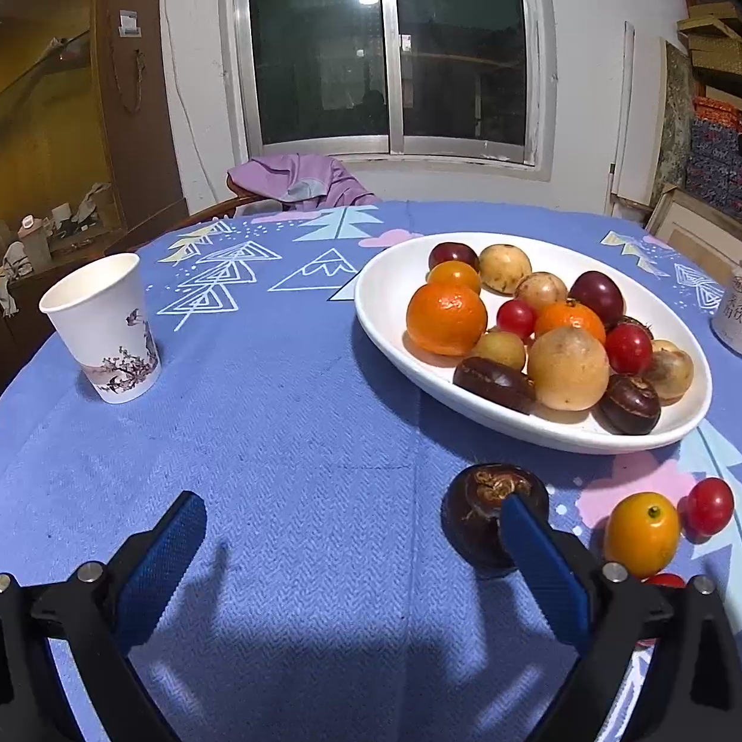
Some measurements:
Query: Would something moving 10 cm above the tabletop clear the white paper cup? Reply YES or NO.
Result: YES
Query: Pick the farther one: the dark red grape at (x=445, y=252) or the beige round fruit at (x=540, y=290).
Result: That's the dark red grape.
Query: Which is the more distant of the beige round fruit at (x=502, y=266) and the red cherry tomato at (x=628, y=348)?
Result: I think the beige round fruit.
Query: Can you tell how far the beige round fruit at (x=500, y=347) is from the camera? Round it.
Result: The camera is 18 cm from the beige round fruit at (x=500, y=347).
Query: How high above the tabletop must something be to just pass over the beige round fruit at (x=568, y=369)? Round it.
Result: Its top is 5 cm up.
